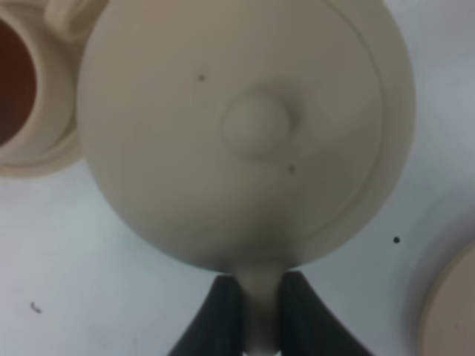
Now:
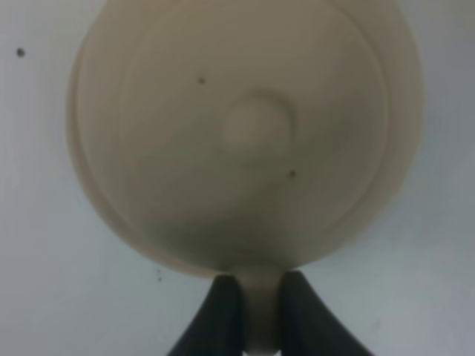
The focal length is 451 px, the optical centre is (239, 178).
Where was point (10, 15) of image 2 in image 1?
[400, 217]
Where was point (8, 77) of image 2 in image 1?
[378, 257]
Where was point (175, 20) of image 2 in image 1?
out of view
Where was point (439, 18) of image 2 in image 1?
out of view
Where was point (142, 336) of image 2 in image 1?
out of view
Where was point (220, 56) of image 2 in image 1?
out of view
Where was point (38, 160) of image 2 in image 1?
[370, 323]
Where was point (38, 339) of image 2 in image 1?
out of view
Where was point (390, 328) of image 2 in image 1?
out of view
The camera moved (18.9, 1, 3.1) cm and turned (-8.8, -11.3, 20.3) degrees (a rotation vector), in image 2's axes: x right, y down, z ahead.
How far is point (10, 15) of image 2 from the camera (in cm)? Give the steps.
In image 1: (400, 217)
Lens distortion: small
Without the rotation = (400, 217) rotated by (8.8, 11.3, -20.3) degrees = (501, 68)
Shift in x = 501 - 10 = 491 px
Pixels from centre = 501 - 239 = 262 px
Depth = (focal length × move right - pixels from centre × move ahead) / shift = (451 × 18.9 - 262 × 3.1) / 491 = (8523.9 - 812.2) / 491 = 7711.7 / 491 = 15.7 cm
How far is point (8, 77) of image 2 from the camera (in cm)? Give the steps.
In image 1: (378, 257)
Lens distortion: small
Without the rotation = (378, 257) rotated by (8.8, 11.3, -20.3) degrees = (489, 118)
Shift in x = 489 - 8 = 481 px
Pixels from centre = 489 - 239 = 250 px
Depth = (focal length × move right - pixels from centre × move ahead) / shift = (451 × 18.9 - 250 × 3.1) / 481 = (8523.9 - 775) / 481 = 7748.9 / 481 = 16.1 cm
